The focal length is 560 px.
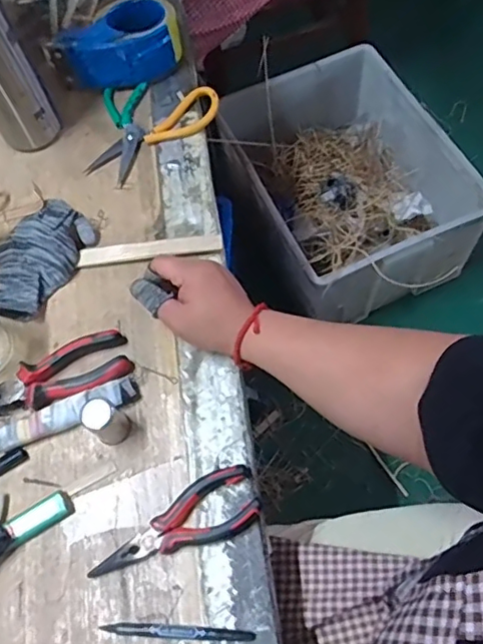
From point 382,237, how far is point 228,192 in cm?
35.2

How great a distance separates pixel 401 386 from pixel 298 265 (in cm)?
64.9

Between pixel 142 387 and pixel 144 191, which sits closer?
pixel 142 387

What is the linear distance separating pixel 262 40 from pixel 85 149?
642 millimetres

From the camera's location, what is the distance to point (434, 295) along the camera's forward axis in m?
1.34

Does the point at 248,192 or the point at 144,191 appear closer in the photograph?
the point at 144,191

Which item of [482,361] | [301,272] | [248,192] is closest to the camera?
[482,361]

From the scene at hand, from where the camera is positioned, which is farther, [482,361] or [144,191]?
[144,191]

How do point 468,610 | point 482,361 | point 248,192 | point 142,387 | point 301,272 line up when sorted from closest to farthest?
point 468,610 → point 482,361 → point 142,387 → point 301,272 → point 248,192

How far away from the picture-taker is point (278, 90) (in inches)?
48.96

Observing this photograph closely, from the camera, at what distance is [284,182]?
1178 millimetres

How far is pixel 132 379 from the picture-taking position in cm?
56.3

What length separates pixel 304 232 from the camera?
1143 millimetres

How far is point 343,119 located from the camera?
131.8cm

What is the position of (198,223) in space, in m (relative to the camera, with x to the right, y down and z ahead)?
(-0.048, -0.112, 0.640)

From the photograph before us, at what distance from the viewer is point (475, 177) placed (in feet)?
3.48

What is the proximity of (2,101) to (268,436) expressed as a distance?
778 mm

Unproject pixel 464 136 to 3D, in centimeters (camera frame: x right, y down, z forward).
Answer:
(56.6, -47.1, 141.3)

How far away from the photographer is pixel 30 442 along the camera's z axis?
1.780ft

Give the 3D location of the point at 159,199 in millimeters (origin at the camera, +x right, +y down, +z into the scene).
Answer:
(-95, -143, 661)

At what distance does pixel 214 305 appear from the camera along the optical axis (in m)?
0.53

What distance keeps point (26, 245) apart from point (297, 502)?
0.74 metres

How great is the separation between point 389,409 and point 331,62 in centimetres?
97.8
